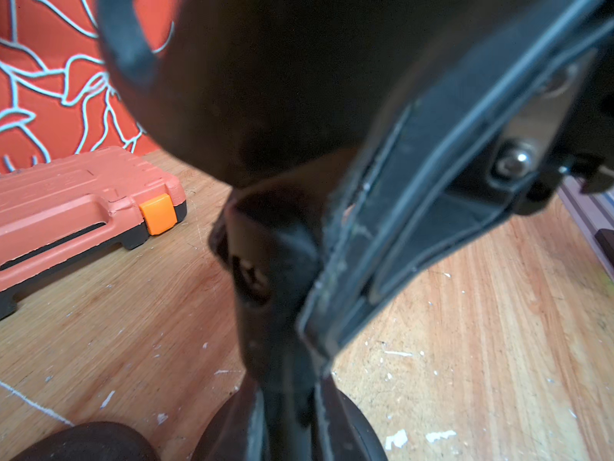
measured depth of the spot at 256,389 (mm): 74
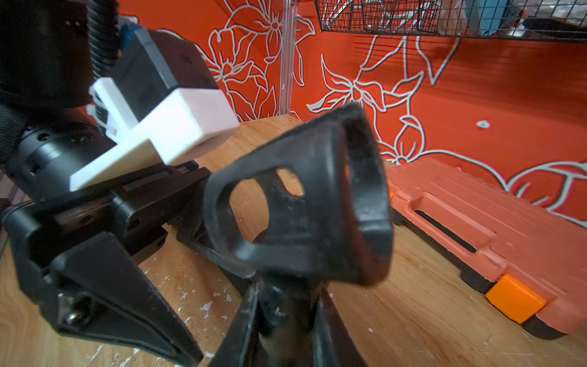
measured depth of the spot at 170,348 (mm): 105
